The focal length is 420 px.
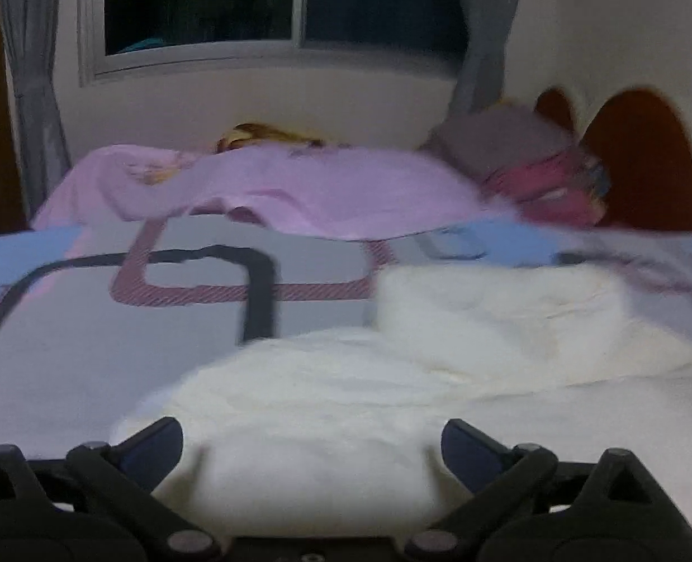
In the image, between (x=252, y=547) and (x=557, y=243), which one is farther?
(x=557, y=243)

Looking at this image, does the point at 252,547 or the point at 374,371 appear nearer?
the point at 252,547

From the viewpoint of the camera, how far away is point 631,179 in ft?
4.239

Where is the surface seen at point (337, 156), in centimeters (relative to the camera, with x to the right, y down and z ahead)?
(-1.3, -23.4, 75.6)

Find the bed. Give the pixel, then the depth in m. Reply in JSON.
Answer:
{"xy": [72, 336], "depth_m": 0.267}

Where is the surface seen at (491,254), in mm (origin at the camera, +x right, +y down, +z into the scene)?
(162, -32, 447)

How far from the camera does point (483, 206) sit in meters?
0.757

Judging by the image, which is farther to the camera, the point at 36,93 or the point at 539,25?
the point at 539,25

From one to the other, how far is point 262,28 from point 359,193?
1.342 metres

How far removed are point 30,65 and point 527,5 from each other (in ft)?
7.233

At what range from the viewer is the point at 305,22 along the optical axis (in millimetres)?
1536

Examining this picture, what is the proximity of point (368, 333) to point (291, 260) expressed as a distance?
0.153 metres

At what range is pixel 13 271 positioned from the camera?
1.086ft

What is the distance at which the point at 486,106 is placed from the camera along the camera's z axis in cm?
177.5

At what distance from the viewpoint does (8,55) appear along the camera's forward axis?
1.049 metres

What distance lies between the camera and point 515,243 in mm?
481

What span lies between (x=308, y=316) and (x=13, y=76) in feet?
5.683

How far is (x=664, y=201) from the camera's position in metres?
1.152

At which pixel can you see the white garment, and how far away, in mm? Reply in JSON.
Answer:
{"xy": [436, 391], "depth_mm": 218}
